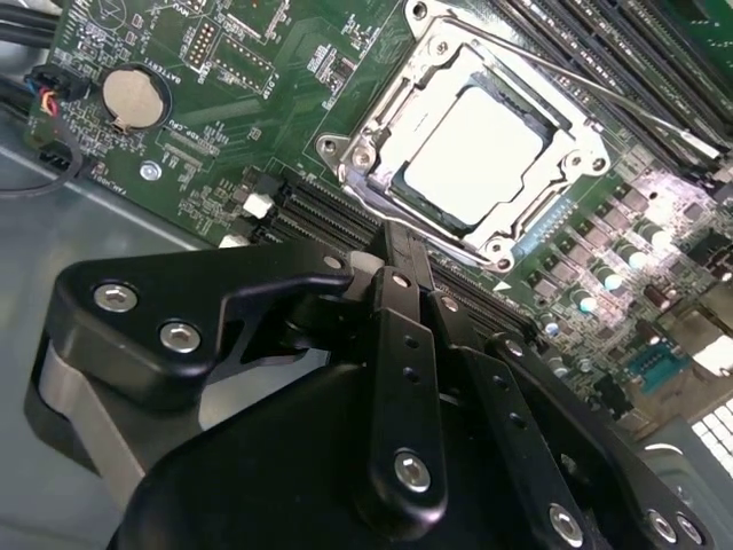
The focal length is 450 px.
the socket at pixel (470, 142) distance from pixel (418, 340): 10.3 centimeters.
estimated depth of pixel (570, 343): 23.7 centimeters.
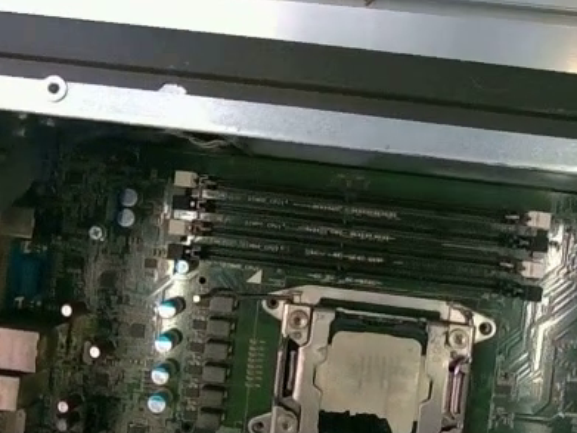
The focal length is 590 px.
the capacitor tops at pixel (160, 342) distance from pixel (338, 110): 17.9 centimeters.
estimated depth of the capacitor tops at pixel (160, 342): 25.9 centimeters.
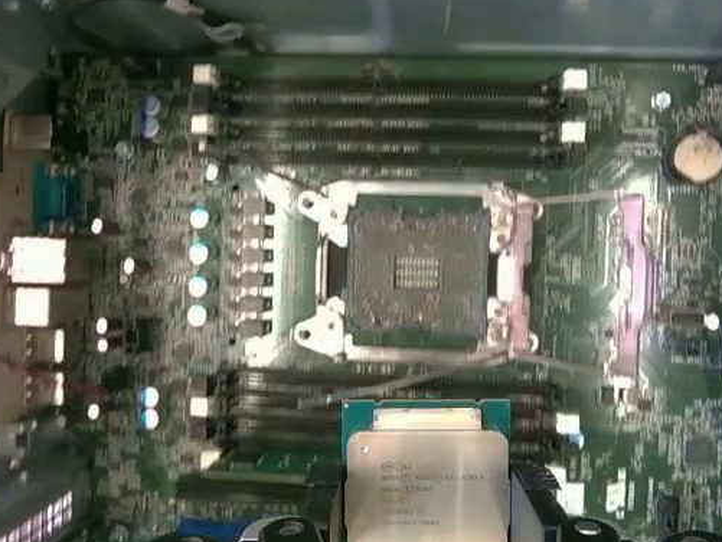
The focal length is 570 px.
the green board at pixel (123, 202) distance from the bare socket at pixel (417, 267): 13.3 centimeters.
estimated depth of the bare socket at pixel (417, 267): 24.0 centimeters.
